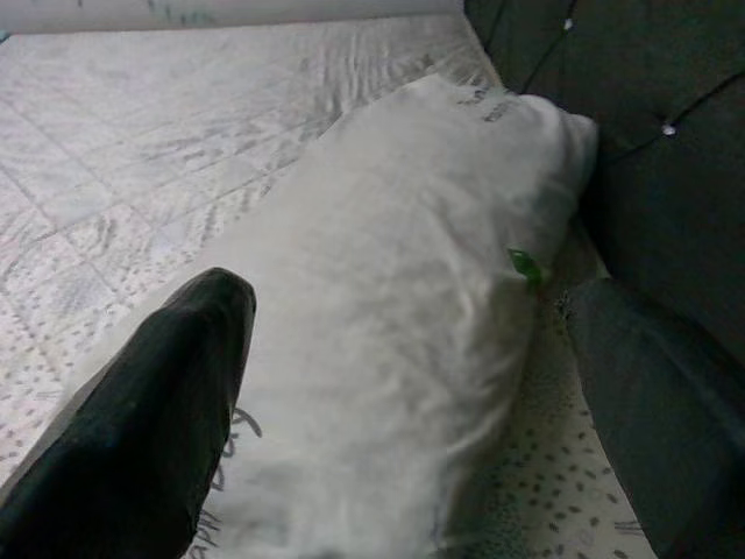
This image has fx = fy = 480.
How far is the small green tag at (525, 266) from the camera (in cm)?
43.7
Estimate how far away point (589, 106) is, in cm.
58.4
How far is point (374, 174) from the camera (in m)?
0.44
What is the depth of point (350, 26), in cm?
118.2
